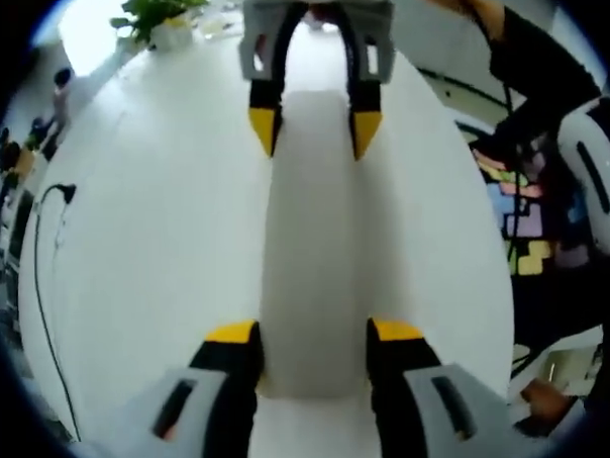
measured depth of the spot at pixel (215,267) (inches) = 5.4
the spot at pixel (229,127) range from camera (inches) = 7.6
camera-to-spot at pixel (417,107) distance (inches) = 8.1
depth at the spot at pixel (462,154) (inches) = 6.9
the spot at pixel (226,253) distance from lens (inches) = 5.6
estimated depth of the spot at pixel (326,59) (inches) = 10.3
